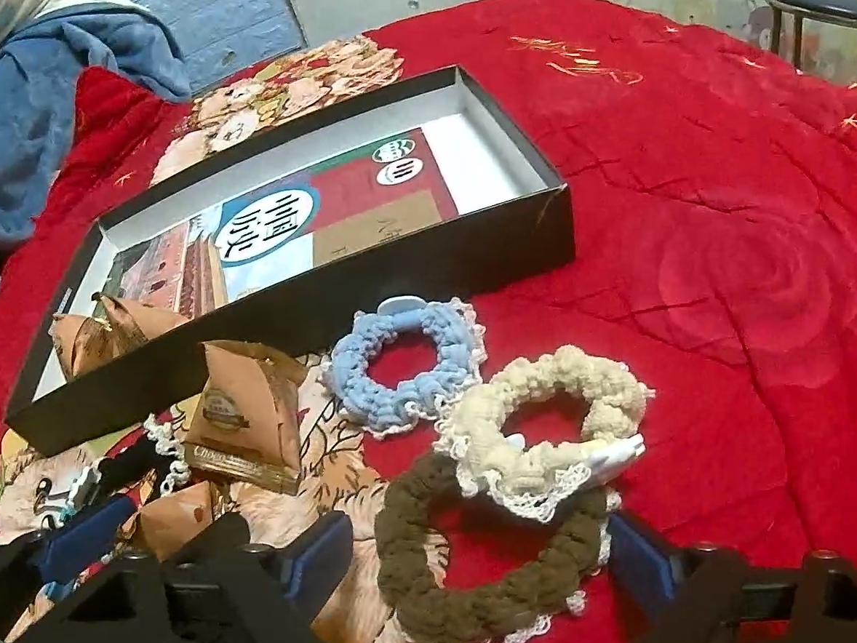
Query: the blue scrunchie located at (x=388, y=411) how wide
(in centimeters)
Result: 6.4cm
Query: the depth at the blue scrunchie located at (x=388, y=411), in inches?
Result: 7.8in
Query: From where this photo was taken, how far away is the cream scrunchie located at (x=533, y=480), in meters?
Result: 0.139m
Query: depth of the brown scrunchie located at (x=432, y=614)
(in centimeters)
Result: 14.0cm
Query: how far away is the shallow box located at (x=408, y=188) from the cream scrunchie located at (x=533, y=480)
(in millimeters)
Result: 230mm
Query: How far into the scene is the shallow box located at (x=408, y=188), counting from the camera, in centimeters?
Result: 30.9cm
